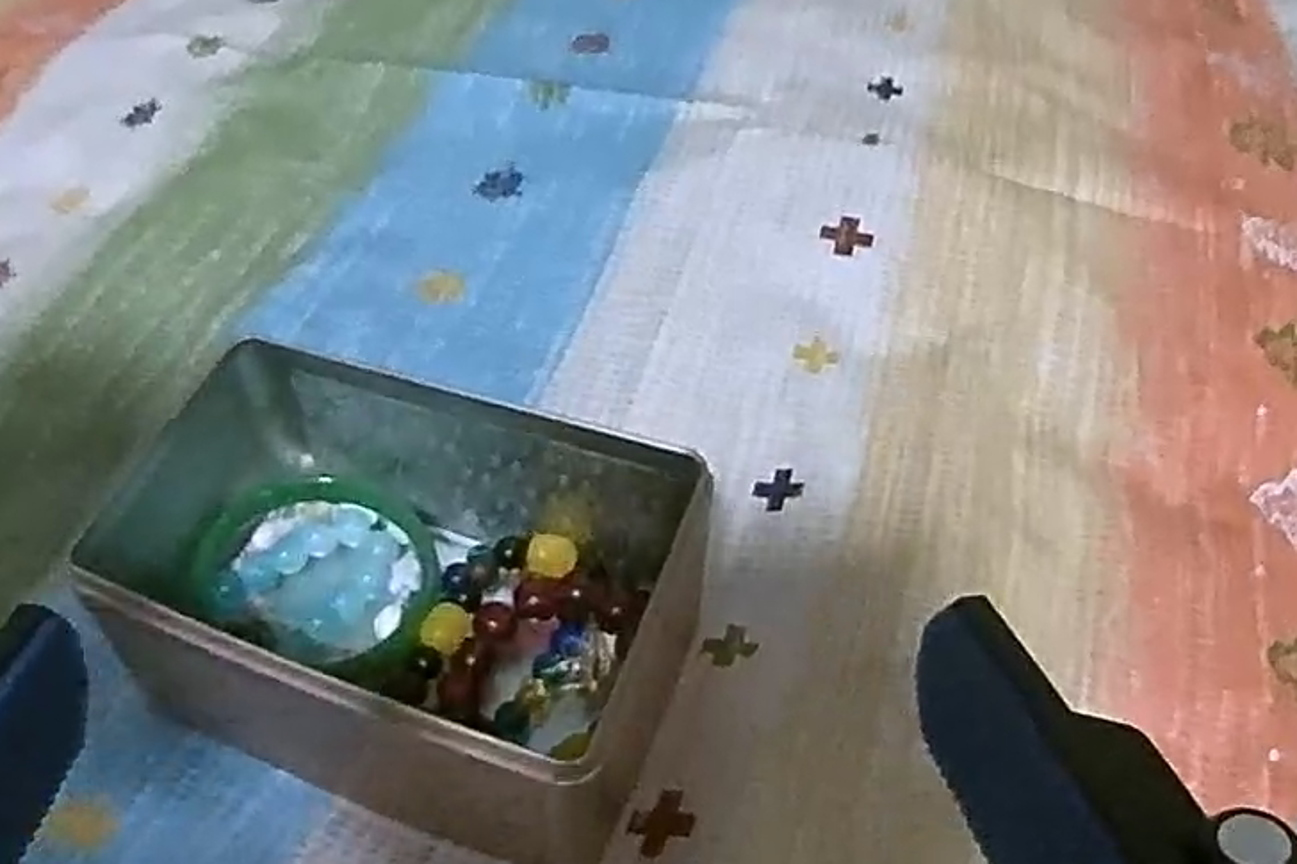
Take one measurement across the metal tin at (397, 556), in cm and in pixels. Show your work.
Actual span ≈ 11.0 cm
Opposite edges: (317, 783), (455, 394)
Span in the image = √((455 - 317)² + (783 - 394)²) = 413 px
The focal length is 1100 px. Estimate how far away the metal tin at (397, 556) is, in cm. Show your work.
Depth = focal length · actual span / span in the image = 1100 · 11.0 / 413 = 29.3 cm
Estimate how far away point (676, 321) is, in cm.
38.5
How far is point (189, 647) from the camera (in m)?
0.244
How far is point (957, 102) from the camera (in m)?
0.459
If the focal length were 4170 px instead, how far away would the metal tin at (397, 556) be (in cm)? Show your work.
Depth = focal length · actual span / span in the image = 4170 · 11.0 / 413 = 111.1 cm
